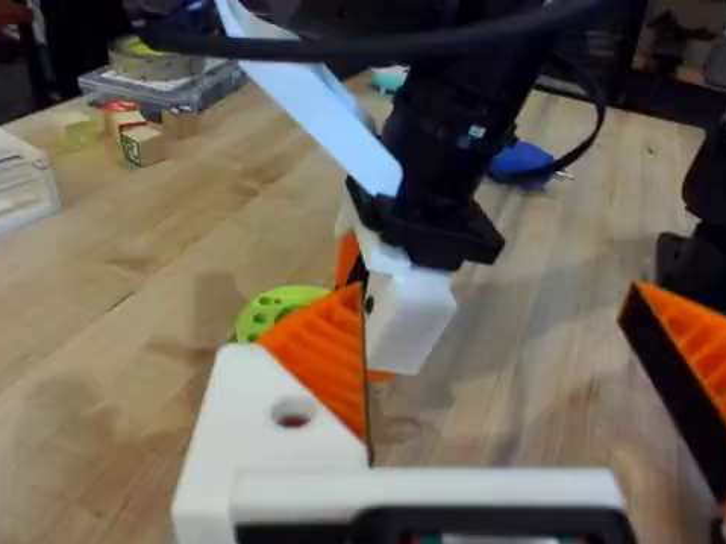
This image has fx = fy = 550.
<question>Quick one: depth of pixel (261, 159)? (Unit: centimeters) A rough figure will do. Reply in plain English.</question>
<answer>The camera is separated from pixel (261, 159) by 61 centimeters.</answer>
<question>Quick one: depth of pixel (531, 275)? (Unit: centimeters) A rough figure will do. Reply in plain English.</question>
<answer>The camera is separated from pixel (531, 275) by 49 centimeters.</answer>
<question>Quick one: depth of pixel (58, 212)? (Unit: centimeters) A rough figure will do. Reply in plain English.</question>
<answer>The camera is separated from pixel (58, 212) by 49 centimeters.</answer>
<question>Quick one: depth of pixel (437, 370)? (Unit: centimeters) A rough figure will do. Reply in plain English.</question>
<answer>The camera is separated from pixel (437, 370) by 38 centimeters.</answer>
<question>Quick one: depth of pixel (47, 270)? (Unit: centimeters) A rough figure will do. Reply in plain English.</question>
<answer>The camera is separated from pixel (47, 270) by 43 centimeters.</answer>
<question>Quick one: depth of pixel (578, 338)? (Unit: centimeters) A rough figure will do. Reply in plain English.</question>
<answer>The camera is separated from pixel (578, 338) by 43 centimeters.</answer>
